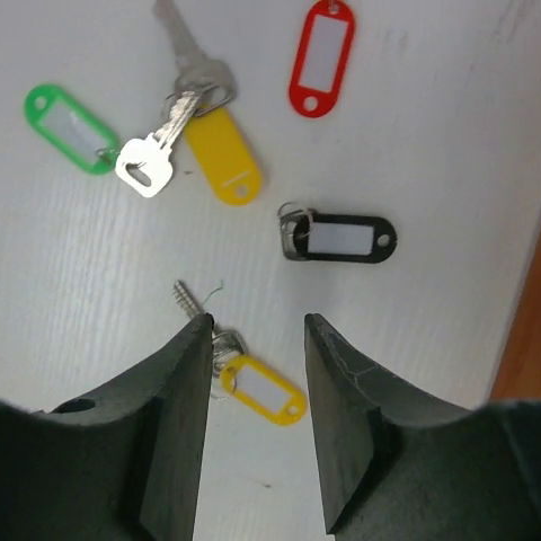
**Which is closer to the manipulator's fingertips, the green tag at <58, 117> or the yellow key at <221, 151>?**
My pick is the yellow key.

**So is the red tag at <328, 30> left of the fingers, or right of them?**
Right, as far as I can tell.

**Would a 20 centimetres advance of the TCP along its approach vector fall short of the red tag at <328, 30>? (Y/N)**
N

**How big is the gap between the gripper tips and the silver key at <143, 166>?**
Something like 9.8 centimetres.

